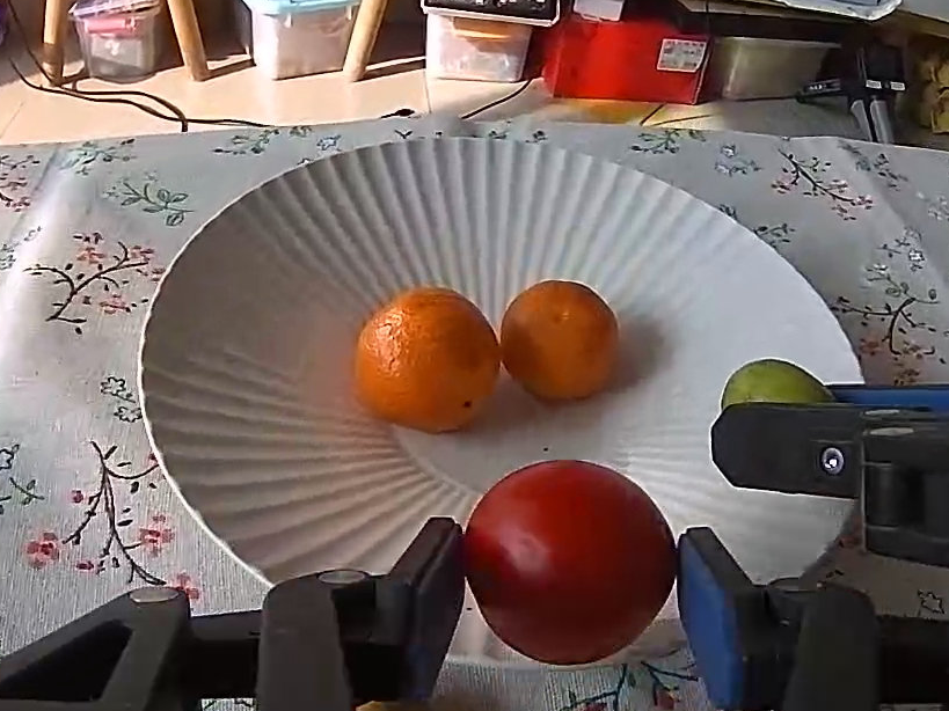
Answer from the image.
[request] Suppose the image is mirrored across its horizontal midline. Is the white plate at pixel x=248, y=294 then left or right of centre?
[reply] left
[request] If this photo were rotated a quarter turn clockwise, which part would the white plate at pixel x=248, y=294 end up in, bottom or top?
[reply] top
